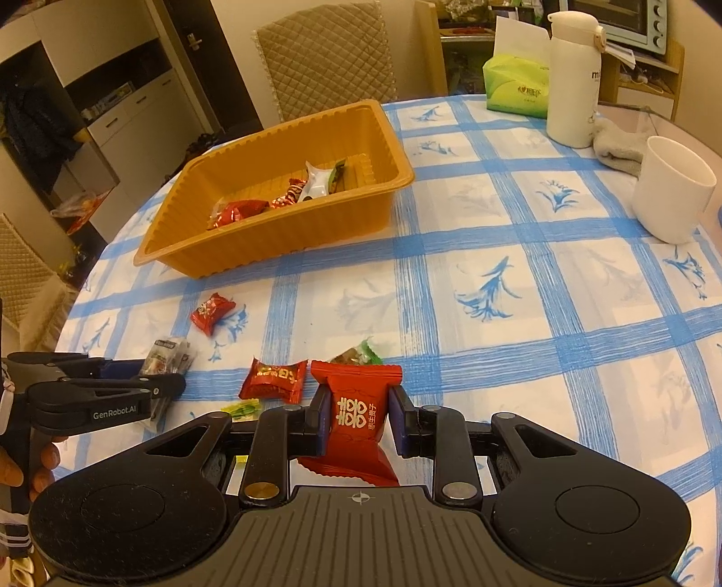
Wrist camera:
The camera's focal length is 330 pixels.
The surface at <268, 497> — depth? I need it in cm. The surface at <268, 497> sits about 5.6 cm away.
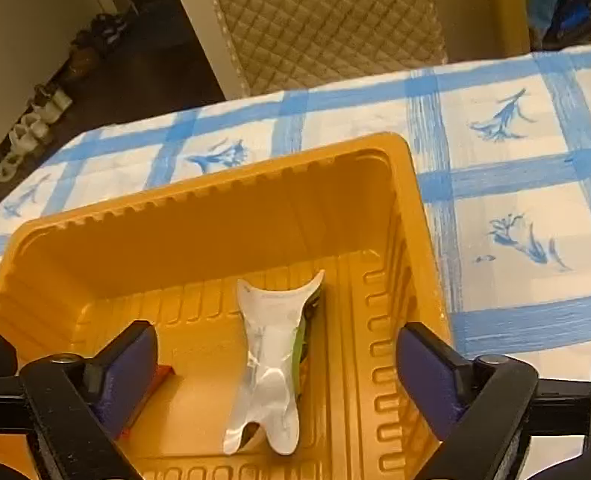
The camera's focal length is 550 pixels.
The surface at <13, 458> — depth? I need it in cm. The surface at <13, 458> sits about 26.2 cm away.
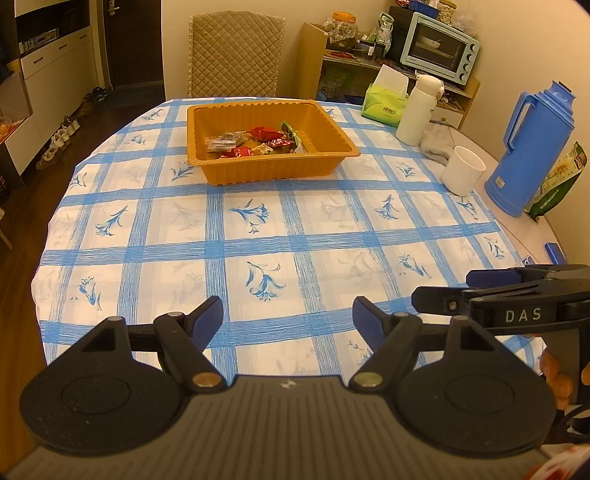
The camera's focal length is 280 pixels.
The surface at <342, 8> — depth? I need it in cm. The surface at <342, 8> sits about 106.0 cm away.
